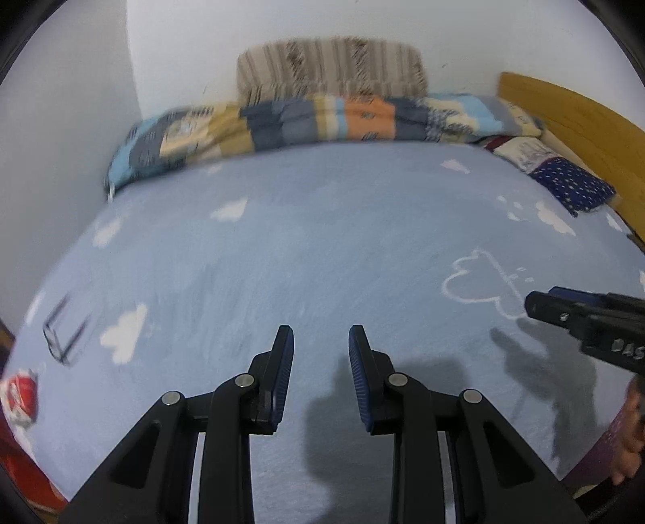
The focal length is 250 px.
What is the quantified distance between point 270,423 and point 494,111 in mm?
1121

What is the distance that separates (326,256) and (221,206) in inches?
10.81

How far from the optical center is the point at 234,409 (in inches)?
2.47

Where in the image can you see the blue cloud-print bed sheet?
(323,242)

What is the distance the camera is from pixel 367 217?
0.40m

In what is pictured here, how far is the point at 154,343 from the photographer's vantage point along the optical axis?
0.24 metres

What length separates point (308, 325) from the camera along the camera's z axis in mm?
255

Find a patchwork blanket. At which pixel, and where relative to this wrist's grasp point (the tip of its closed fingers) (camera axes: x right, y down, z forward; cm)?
(302,121), offset (-5.9, -49.9, 55.0)

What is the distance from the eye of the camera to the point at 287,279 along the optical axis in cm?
30.5

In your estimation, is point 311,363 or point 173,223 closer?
point 311,363

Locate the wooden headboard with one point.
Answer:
(573, 117)

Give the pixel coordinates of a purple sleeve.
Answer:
(592, 462)

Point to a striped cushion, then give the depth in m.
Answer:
(331, 65), 0.731 m

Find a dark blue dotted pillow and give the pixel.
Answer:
[573, 186]

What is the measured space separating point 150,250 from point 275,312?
0.984ft

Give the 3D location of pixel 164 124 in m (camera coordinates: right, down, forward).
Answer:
(-0.592, -0.543, 0.676)

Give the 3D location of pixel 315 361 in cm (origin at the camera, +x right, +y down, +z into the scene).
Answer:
(-0.6, 8.8, 22.3)

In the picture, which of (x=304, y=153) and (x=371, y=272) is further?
(x=304, y=153)

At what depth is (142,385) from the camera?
0.20 meters

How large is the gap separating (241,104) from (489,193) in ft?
2.94

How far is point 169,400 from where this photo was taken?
0.206 ft

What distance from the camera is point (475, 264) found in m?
0.30

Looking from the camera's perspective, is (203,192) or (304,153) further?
(304,153)
